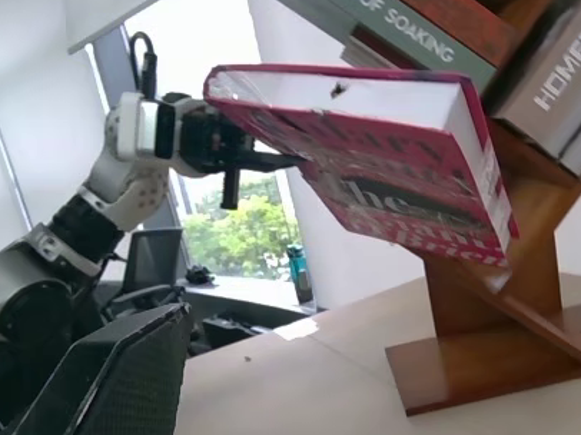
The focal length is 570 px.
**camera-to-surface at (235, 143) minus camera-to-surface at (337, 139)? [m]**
0.114

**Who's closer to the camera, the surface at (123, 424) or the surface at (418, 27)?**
surface at (123, 424)

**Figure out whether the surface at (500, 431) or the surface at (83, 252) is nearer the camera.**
surface at (500, 431)

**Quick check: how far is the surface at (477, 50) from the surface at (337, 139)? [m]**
0.151

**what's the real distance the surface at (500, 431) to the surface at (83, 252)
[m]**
0.390

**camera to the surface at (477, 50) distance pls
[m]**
0.436

